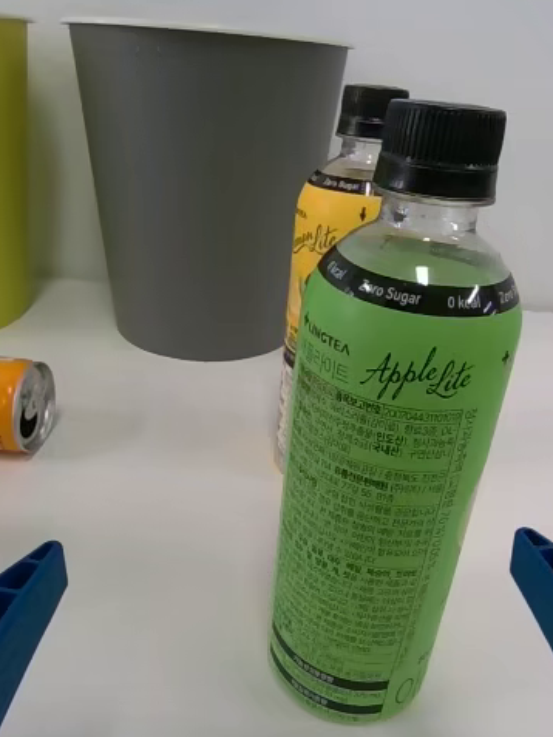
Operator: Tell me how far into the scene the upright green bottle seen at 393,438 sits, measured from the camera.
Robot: 6.3 in
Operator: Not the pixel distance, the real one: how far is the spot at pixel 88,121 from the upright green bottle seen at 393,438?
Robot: 14.3 in
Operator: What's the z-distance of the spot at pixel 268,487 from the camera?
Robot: 13.3 in
